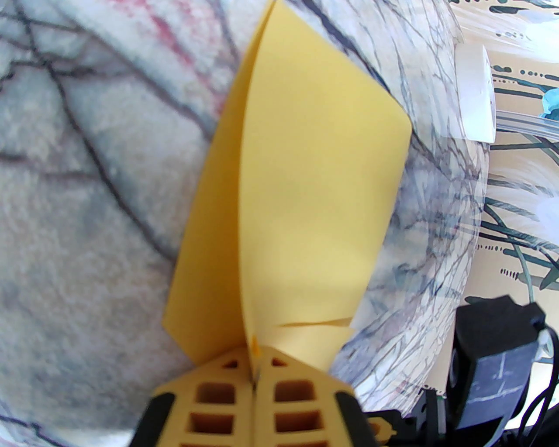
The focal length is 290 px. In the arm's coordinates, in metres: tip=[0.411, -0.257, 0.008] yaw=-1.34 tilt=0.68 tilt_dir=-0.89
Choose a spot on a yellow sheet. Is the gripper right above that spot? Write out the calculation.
Yellow sheet: at (294, 204)
Spot straight below the gripper: (237, 349)
Error right in the image ≈ 0.020 m
Error up in the image ≈ 0.049 m
Image right, in the arm's axes = (cos(yaw), sin(yaw)) = (cos(-1.34), sin(-1.34)) = (0.229, -0.973)
Image up, in the arm's axes = (-sin(yaw), cos(yaw)) = (0.973, 0.229)
Move = error right × image right + error up × image up = 0.020 × (0.229, -0.973) + 0.049 × (0.973, 0.229) = (0.052, -0.008) m
New position = tip + move = (0.411, -0.257) + (0.052, -0.008) = (0.463, -0.265) m
Length of the move = √(0.052² + (-0.008)²) = 0.053 m
Lined up (within 0.02 m)? 0.053 ≥ 0.02, so no
